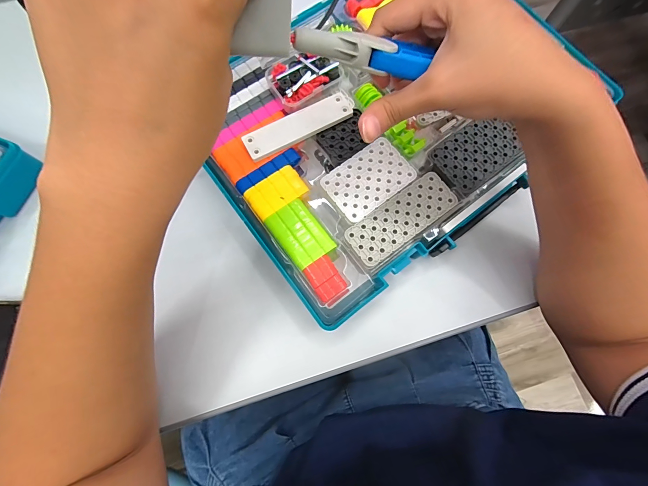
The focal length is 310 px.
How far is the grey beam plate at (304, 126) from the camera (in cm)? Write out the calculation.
Edge pixels: (247, 150), (353, 101)
Actual span ≈ 10.5 cm
Span in the image = √((353 - 247)² + (150 - 101)²) = 117 px
Distance = focal length · actual span / span in the image = 310 · 10.5 / 117 = 27.8 cm
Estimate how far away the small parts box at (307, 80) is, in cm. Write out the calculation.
Edge pixels: (272, 93), (337, 62)
Actual span ≈ 6.6 cm
Span in the image = √((337 - 272)² + (93 - 62)²) = 72 px
Distance = focal length · actual span / span in the image = 310 · 6.6 / 72 = 28.4 cm
